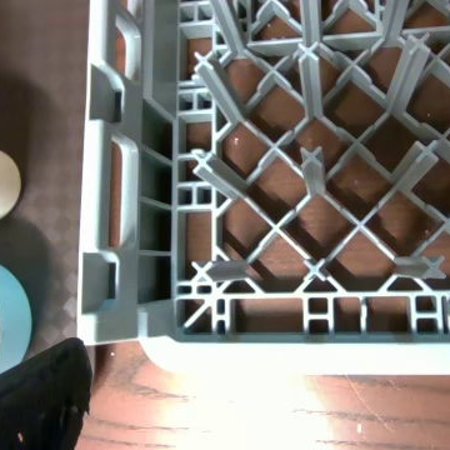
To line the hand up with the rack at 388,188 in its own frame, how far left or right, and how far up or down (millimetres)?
right 70, then down 21

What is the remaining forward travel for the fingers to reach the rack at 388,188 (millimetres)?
188

